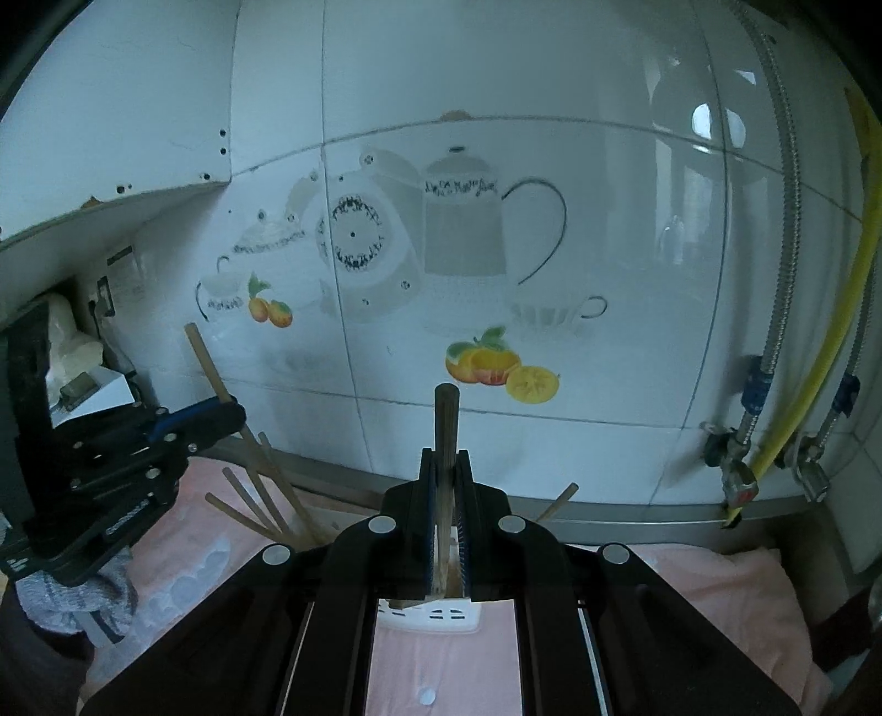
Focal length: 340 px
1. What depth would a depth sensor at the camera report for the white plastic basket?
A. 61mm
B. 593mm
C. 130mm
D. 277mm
D.
